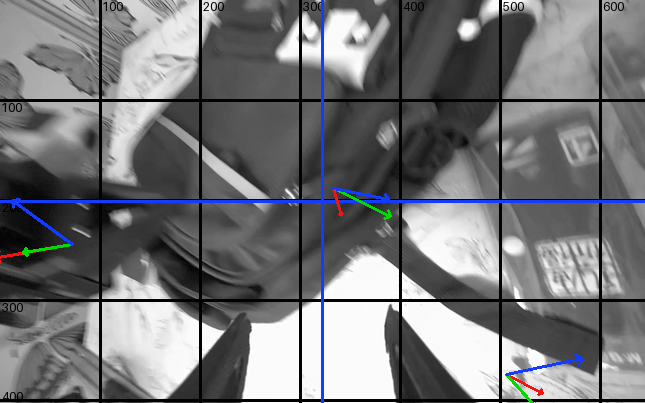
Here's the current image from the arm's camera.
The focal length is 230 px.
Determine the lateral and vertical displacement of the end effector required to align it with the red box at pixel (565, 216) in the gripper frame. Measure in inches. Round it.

7 right and 0 up

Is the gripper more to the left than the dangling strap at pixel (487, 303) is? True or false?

true

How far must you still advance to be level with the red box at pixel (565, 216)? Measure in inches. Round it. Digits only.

3

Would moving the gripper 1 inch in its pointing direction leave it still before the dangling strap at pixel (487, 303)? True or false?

true

